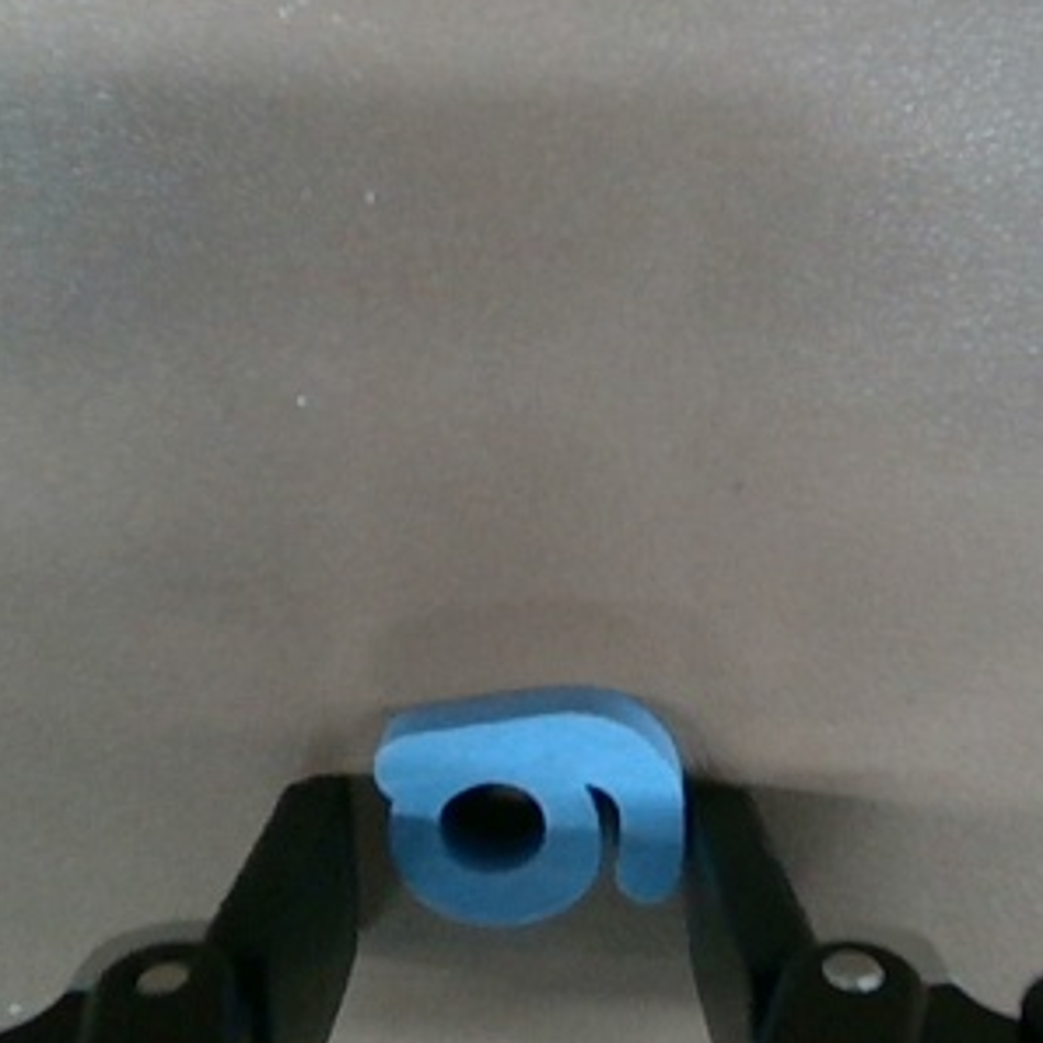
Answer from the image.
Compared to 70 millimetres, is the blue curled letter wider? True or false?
False.

